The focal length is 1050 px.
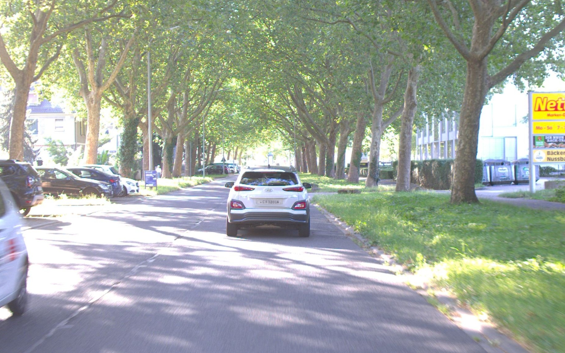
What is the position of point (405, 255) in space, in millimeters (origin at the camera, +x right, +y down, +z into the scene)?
(2017, 1287, 17330)

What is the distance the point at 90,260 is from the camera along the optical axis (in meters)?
17.0

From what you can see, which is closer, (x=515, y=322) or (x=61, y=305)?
(x=515, y=322)

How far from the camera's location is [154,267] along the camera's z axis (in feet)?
52.2

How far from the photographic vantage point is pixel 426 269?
14922 mm

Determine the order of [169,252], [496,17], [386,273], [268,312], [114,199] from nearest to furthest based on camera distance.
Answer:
[268,312], [386,273], [169,252], [496,17], [114,199]

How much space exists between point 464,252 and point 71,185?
2803 cm

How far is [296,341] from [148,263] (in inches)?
306

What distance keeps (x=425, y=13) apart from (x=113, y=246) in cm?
2179

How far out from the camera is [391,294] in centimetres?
1265

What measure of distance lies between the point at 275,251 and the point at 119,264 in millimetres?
3518

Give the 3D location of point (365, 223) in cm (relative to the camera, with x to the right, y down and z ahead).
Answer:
(204, 115, 2601)

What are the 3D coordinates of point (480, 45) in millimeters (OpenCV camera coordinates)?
(6379, -4185, 33923)

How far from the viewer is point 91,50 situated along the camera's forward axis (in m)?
52.9

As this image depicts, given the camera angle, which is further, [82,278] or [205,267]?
[205,267]

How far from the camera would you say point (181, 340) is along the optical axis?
920 centimetres

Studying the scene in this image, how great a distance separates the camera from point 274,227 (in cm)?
2269

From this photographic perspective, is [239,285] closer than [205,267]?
Yes

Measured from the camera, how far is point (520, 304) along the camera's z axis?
10.5 metres

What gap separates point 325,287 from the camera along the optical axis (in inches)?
525

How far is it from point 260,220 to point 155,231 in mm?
3744

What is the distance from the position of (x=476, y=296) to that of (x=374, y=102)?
52.9 metres

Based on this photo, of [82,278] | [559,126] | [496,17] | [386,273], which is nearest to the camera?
[82,278]
